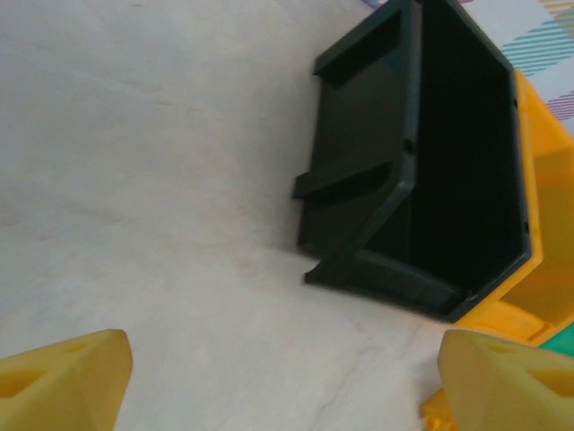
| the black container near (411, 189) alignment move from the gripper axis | right by 52 millimeters / up by 19 millimeters |
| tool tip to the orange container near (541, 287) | 290 millimeters |
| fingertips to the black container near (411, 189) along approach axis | 66 millimeters |
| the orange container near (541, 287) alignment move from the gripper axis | right by 214 millimeters / down by 107 millimeters |
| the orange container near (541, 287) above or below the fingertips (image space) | above |
